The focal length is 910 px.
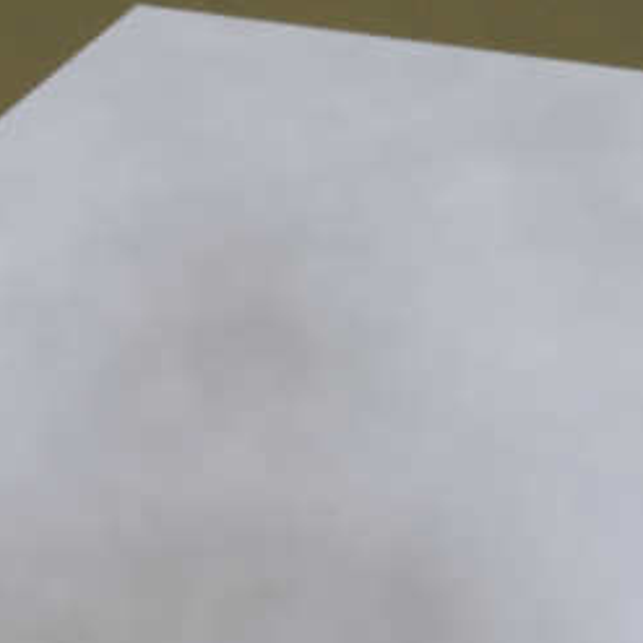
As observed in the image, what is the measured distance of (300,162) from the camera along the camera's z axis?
342mm

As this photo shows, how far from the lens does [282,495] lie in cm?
22.9

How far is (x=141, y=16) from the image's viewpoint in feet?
1.442

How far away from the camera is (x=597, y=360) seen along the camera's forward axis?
263 mm

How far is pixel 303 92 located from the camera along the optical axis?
1.245 ft

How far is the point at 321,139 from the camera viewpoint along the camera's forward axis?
35.3cm

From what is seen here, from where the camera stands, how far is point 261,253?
303 millimetres
